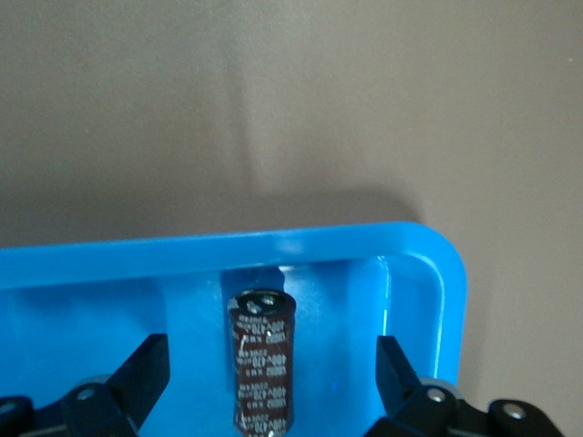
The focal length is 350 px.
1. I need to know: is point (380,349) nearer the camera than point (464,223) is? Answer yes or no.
Yes
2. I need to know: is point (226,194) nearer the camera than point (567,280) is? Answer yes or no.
Yes
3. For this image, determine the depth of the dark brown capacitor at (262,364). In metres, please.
I'd say 0.146 meters.
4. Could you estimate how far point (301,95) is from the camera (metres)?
Its depth is about 0.154 meters.
